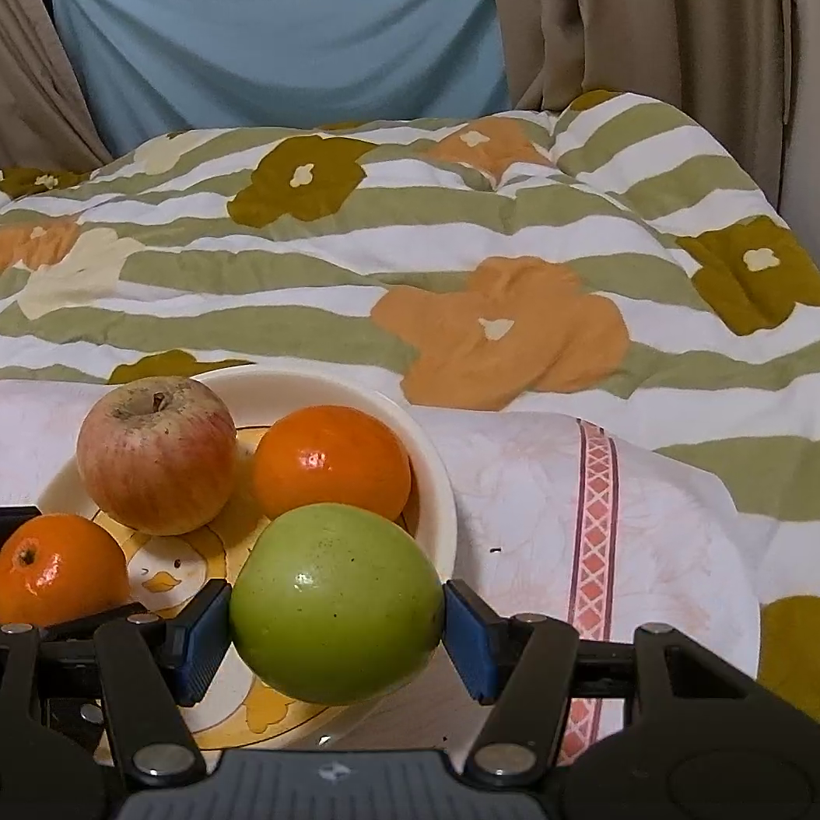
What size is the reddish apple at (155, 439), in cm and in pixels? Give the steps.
Actual span ≈ 6.9 cm
Endpoints: (153, 376), (160, 536)
Apparent span = √((160 - 153)² + (536 - 376)²) = 160 px
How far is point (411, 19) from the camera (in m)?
1.033
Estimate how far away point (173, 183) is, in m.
1.030
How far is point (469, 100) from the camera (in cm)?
115.3
